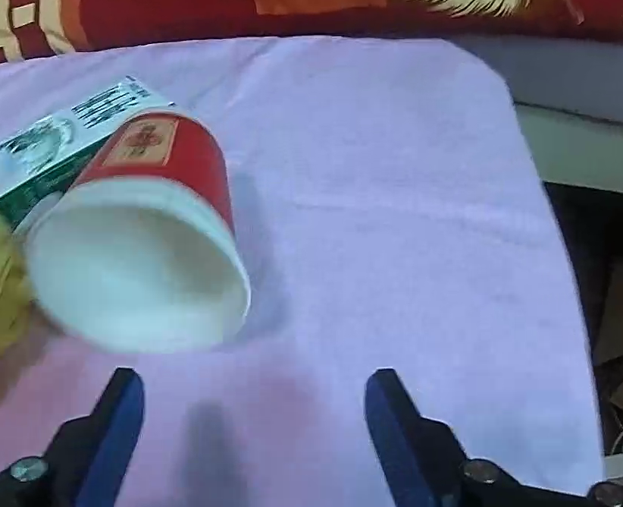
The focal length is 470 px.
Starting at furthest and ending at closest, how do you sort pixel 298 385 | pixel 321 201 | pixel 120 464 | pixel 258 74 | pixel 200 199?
1. pixel 258 74
2. pixel 321 201
3. pixel 298 385
4. pixel 200 199
5. pixel 120 464

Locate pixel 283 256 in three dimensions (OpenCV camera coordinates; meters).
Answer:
(-0.011, 0.001, 0.190)

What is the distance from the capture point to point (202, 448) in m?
0.137

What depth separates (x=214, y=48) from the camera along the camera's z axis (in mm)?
322

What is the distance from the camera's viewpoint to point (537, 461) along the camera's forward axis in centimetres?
13.1

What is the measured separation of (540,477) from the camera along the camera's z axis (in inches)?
5.00

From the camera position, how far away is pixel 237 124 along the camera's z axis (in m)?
0.254

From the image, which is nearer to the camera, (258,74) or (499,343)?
(499,343)

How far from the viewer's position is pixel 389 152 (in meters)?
0.237

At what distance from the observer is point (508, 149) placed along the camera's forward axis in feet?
0.799

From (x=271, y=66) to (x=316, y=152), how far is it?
0.334ft

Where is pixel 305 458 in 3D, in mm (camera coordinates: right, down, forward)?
(-1, 64, 135)

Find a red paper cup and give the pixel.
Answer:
(149, 259)

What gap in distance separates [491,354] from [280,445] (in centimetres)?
8.1

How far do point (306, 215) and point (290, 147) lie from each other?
0.170 feet

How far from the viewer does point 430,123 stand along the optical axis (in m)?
0.256

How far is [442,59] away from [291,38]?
0.115 metres

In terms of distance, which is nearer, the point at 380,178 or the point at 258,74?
the point at 380,178
